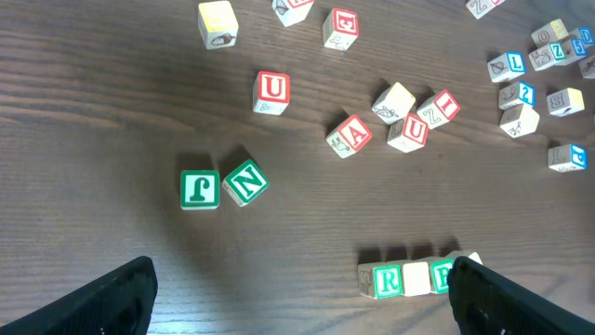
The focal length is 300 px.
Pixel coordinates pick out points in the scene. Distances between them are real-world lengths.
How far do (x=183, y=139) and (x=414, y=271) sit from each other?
0.843 ft

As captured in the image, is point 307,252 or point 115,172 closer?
point 115,172

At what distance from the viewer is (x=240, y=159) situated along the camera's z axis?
294mm

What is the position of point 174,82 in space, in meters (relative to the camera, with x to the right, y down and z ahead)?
(-0.120, -0.082, 0.288)

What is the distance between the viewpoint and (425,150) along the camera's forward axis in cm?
37.1

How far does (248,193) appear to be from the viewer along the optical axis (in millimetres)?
260

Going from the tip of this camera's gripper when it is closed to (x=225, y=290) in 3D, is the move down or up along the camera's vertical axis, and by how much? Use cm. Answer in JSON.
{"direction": "down", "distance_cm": 7.5}

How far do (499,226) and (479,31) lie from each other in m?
0.289

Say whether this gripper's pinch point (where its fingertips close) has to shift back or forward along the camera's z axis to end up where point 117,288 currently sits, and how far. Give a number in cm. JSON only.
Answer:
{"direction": "back", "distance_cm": 1.8}

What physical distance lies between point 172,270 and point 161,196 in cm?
6.4

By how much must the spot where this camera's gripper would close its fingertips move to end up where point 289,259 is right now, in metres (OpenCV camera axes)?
(-0.009, 0.054, 0.195)

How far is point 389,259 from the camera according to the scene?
0.326 metres

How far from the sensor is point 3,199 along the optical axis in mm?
228

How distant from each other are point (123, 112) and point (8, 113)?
81mm

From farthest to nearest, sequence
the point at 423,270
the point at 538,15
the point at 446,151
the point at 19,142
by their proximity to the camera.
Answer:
1. the point at 538,15
2. the point at 446,151
3. the point at 423,270
4. the point at 19,142

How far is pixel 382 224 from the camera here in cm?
33.1

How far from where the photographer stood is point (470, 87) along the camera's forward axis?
41.9 centimetres

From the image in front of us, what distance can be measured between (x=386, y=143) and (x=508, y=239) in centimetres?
21.0

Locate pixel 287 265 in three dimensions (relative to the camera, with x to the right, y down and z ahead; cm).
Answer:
(-1.1, 9.3, 28.9)

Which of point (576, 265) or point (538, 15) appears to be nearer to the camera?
point (576, 265)

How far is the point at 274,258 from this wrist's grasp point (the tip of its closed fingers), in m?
0.199

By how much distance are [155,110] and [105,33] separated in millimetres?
86

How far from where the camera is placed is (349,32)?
330mm

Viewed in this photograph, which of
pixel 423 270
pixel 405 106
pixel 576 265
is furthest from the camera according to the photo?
pixel 576 265

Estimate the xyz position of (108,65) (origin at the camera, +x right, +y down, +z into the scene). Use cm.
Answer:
(-17.4, -9.3, 27.2)

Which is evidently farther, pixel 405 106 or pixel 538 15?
pixel 538 15

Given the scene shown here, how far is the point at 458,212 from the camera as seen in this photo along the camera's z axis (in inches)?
14.53
